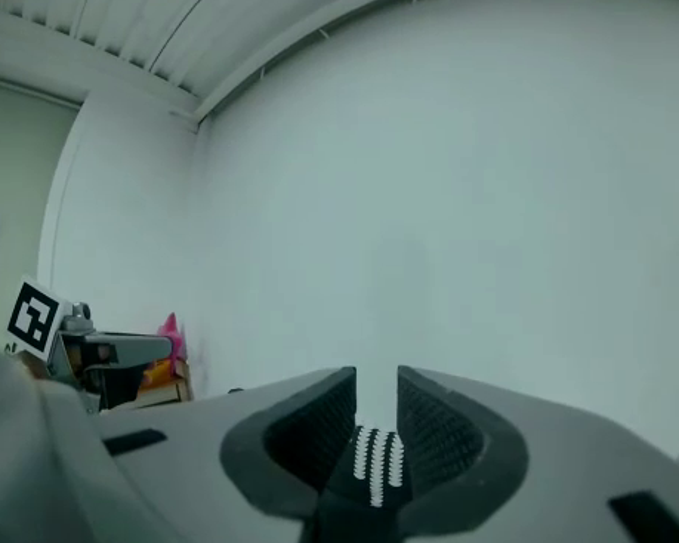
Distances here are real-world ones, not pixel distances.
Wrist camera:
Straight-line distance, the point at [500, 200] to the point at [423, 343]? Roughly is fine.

About 50 centimeters

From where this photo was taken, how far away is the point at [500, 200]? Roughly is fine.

About 52 centimeters

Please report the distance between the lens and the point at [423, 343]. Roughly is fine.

About 65 centimeters

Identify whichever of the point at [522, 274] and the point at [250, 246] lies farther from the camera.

The point at [250, 246]

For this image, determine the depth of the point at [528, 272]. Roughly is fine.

About 48 centimeters

